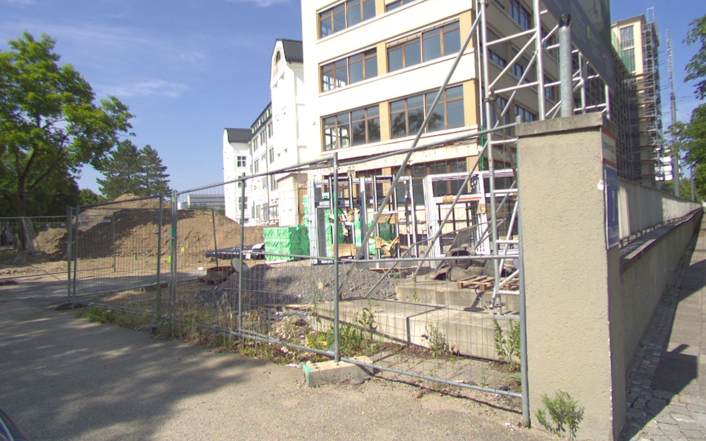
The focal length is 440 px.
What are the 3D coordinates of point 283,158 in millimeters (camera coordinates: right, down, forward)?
(-7344, -6441, 45970)

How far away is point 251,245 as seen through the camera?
19.9 meters

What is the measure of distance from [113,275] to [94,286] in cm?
226

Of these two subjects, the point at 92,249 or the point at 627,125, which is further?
the point at 627,125

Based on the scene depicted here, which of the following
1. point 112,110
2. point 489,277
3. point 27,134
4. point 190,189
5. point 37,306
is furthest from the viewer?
point 112,110

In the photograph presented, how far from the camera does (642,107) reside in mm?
63168

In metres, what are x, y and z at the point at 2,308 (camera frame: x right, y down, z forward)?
(-7.40, 1.81, 9.25)

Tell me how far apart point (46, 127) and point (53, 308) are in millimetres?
19845

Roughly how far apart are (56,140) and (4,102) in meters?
3.24

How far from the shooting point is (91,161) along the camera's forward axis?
24.6 m

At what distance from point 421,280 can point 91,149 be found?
1912cm

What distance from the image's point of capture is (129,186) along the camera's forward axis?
259 feet

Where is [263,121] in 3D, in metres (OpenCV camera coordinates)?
(-14.84, -16.04, 72.00)

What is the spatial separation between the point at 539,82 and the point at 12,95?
103ft

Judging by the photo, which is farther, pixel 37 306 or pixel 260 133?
pixel 260 133

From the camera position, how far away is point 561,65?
2.79 meters

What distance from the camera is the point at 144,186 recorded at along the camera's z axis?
260 ft

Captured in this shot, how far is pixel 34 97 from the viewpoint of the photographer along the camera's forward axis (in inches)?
827

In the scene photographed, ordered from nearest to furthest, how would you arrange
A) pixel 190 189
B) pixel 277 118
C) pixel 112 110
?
pixel 190 189 → pixel 112 110 → pixel 277 118

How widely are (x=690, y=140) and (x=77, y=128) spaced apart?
31.6 m

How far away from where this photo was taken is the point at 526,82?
4.19 m

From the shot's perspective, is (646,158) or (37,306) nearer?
(37,306)

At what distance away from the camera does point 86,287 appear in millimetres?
12981
